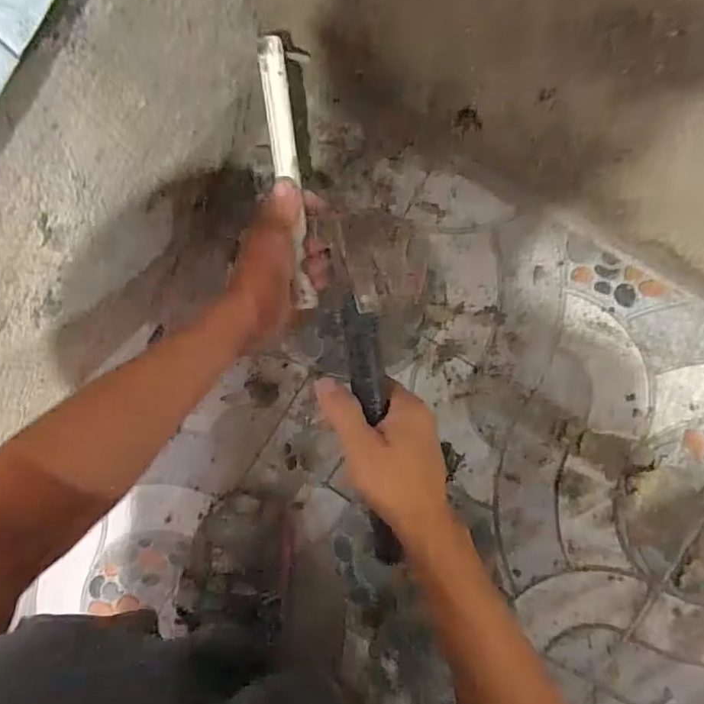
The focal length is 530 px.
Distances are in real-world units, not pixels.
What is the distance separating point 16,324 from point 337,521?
1.140 ft

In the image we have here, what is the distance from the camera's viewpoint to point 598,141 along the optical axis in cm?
41.0

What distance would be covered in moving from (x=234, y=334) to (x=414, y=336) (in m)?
0.19

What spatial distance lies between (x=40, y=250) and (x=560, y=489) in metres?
0.50

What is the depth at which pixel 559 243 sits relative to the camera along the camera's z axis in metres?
0.53

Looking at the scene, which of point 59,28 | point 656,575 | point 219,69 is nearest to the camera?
point 59,28

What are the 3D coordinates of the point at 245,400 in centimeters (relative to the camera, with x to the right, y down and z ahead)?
(-11.5, 5.5, 55.7)

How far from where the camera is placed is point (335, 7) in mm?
448

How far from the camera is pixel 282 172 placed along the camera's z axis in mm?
483

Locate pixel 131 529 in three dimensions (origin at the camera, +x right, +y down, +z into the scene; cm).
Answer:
(-24.0, 19.5, 54.6)

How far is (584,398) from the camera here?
52.8 cm

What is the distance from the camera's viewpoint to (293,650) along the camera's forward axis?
19.60 inches

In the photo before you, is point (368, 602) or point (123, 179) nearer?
point (123, 179)

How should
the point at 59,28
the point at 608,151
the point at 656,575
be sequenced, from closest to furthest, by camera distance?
the point at 59,28, the point at 608,151, the point at 656,575

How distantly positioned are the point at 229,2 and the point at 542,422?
45.0 centimetres

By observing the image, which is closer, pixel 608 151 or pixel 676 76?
pixel 676 76

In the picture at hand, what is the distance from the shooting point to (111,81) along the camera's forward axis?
36.4 centimetres

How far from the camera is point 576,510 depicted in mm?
520

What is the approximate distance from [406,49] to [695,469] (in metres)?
0.45

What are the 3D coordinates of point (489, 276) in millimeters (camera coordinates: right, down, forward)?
(136, -71, 541)

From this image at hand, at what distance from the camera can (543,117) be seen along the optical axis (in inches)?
16.50

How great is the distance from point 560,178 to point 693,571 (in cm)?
38.6
